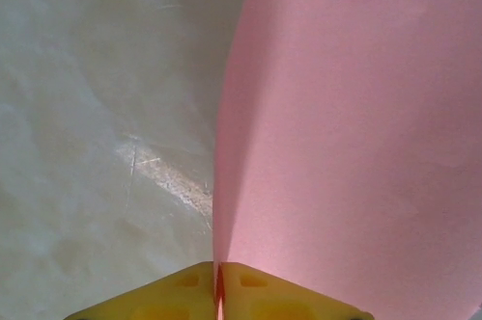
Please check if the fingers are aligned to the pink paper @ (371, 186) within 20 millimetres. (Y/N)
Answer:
N
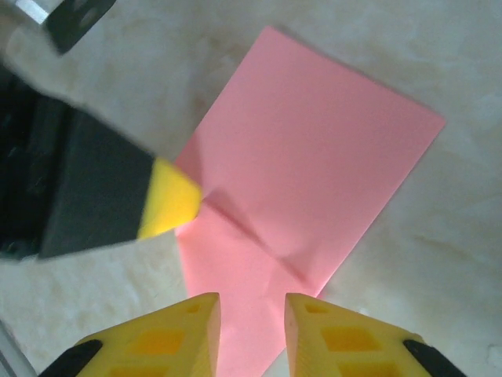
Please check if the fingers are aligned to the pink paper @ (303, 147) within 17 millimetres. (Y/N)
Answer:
N
